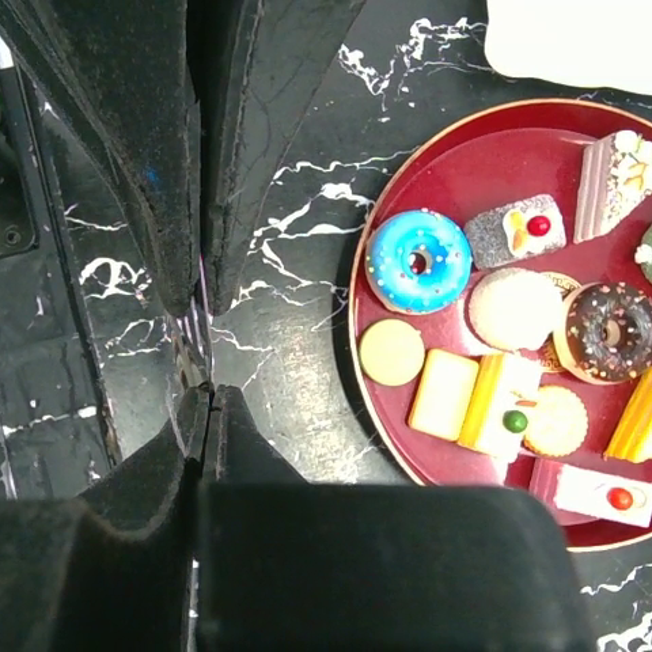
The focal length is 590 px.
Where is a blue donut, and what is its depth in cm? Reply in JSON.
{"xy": [420, 257], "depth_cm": 39.5}
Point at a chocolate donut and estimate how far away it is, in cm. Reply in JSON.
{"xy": [611, 333], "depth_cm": 39.3}
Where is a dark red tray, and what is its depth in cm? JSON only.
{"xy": [503, 156], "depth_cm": 41.7}
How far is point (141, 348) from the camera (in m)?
0.39
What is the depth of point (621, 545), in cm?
37.7
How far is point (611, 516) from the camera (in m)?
0.37
